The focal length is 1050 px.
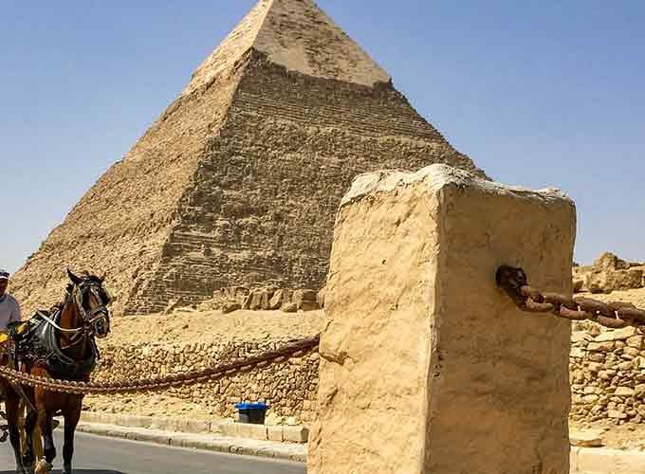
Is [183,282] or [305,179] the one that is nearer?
[183,282]

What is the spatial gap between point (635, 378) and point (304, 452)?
3606mm

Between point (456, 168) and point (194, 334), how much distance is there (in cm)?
2357

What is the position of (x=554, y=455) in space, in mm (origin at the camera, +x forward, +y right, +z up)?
(2422, 535, -504)

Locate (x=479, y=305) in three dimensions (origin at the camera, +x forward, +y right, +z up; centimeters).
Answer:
(231, 35, -15)

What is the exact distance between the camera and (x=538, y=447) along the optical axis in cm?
239

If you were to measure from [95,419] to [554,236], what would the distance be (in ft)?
55.0

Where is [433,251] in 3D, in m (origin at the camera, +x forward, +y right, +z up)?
(2.29, 0.24, -0.03)

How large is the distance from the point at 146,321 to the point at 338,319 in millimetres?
31639

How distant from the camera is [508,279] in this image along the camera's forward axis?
2.34m

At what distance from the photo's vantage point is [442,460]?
2242 mm

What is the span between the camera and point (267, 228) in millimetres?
72125

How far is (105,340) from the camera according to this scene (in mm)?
30828

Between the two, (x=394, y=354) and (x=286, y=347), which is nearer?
(x=394, y=354)

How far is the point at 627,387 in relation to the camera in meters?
10.9

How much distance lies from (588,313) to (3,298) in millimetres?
6068

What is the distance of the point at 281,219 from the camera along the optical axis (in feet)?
241

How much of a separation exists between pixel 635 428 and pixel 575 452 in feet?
7.04

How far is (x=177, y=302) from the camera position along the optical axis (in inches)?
2176

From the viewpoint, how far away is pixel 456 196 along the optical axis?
2.31m

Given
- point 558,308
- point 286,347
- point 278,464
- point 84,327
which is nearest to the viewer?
point 558,308

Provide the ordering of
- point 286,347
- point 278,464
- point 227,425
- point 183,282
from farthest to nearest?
point 183,282 > point 227,425 > point 278,464 > point 286,347

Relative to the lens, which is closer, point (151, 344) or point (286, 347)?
point (286, 347)
